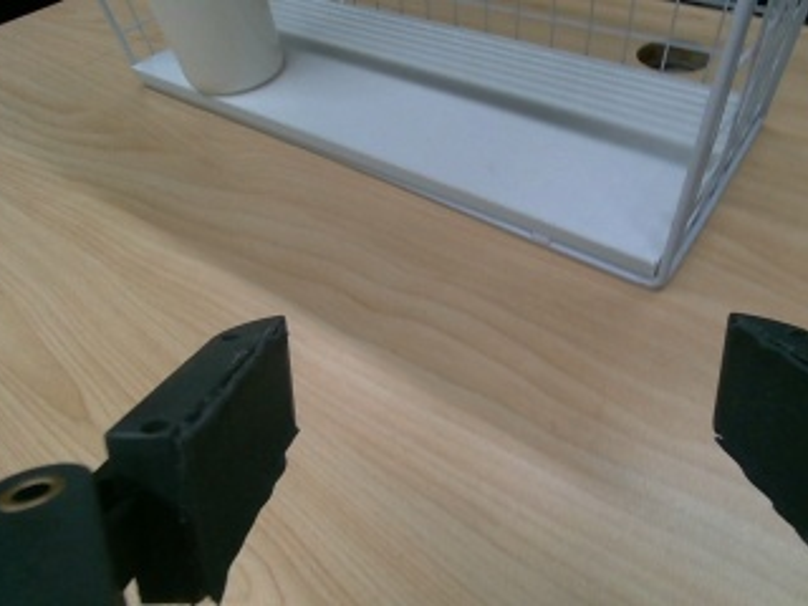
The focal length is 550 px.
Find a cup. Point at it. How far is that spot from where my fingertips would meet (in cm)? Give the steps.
Where the fingertips would meet: at (499, 334), depth ≈ 11.2 cm
Cup: at (220, 31), depth ≈ 31.9 cm
Forward = object depth - fingertip depth = 31.9 - 11.2 = 20.7 cm
Right of the fingertips ≈ -14.6 cm
Down from the fingertips ≈ -16.5 cm
Distance = sqrt(forward^2 + right^2 + down^2) = sqrt(20.7^2 + (-14.6)^2 + (-16.5)^2) = 30.2 cm
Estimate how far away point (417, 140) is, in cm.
30.4
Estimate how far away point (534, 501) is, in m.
0.193
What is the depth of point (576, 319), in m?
0.242
